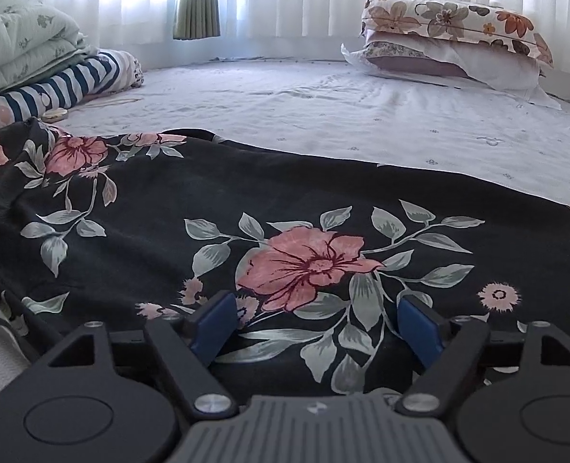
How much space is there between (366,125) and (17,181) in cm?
42.2

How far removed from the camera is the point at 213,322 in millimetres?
115

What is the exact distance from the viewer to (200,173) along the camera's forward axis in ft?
0.871

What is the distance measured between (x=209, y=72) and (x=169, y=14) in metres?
0.684

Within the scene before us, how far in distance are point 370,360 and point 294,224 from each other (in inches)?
4.17

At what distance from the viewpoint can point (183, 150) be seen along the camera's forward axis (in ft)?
0.940

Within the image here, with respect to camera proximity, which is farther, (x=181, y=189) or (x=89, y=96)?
(x=89, y=96)

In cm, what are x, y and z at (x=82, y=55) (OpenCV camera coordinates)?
(-55.9, -46.0, 76.7)

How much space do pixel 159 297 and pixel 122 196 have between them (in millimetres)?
111

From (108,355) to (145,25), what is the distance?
1768 mm

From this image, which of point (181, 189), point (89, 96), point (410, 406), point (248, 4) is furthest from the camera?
point (248, 4)

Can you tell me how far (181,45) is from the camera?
5.545ft

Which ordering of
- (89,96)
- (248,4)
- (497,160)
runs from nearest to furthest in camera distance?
(497,160)
(89,96)
(248,4)

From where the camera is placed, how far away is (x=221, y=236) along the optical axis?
0.671 ft

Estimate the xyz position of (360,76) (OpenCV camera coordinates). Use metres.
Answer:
(0.247, -0.520, 1.102)

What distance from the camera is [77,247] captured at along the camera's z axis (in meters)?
0.194

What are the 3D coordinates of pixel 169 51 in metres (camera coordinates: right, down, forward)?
(-0.631, -0.935, 1.658)

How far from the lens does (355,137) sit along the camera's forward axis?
405mm

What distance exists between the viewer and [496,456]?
39 mm

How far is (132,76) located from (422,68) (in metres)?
0.941

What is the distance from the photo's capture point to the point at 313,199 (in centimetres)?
24.4

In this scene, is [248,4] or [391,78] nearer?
[391,78]

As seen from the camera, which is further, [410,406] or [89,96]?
[89,96]
